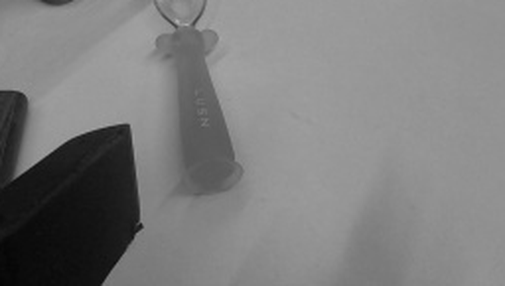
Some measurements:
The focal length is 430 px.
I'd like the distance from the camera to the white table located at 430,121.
Somewhere near 19 cm.
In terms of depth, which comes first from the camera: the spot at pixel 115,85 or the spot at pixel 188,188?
The spot at pixel 188,188 is closer to the camera.
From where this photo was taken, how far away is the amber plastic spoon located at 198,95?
Roughly 17 cm.
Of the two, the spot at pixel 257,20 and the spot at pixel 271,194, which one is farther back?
The spot at pixel 257,20 is the farther one.
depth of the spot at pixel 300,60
Estimated at 20 cm.
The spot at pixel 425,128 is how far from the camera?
18 cm from the camera.
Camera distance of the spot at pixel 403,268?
I'd estimate 15 cm.
